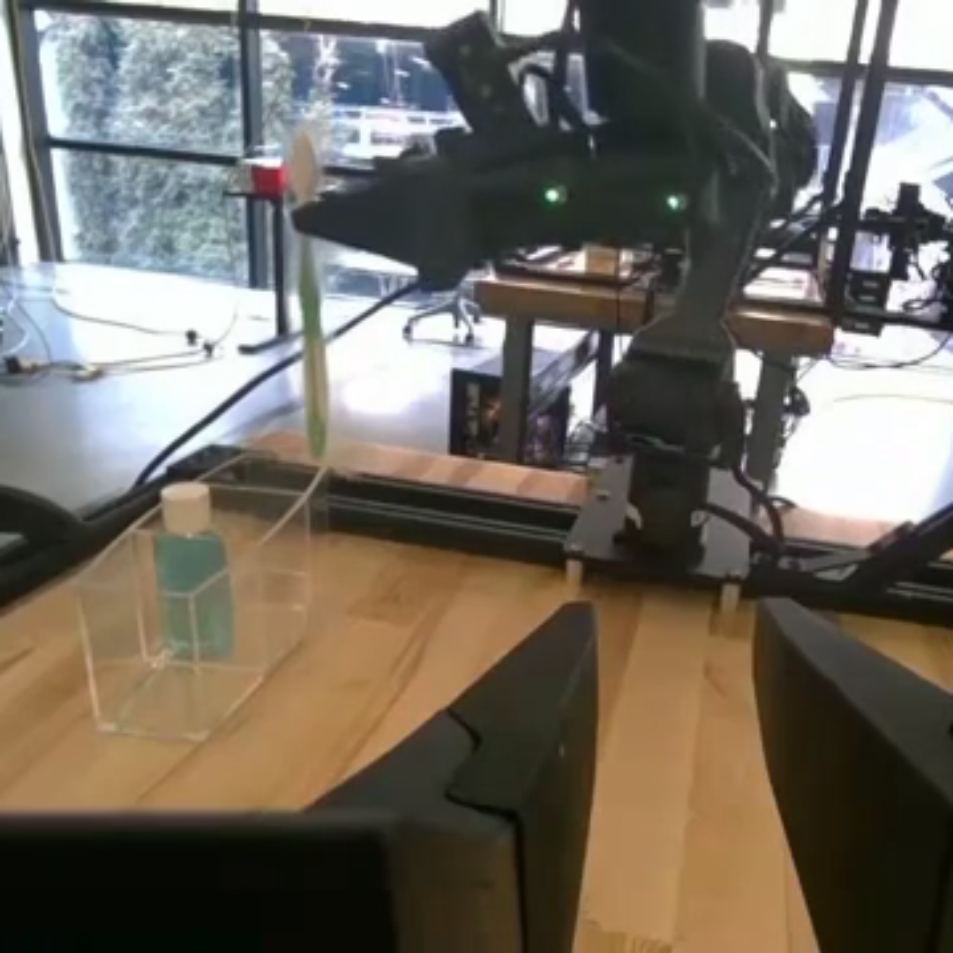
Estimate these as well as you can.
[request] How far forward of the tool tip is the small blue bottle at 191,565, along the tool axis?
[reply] 29.1 cm.
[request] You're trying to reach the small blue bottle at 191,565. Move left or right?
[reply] Left.
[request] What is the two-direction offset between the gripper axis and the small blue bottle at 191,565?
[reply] 21.9 cm left, 12.9 cm down.
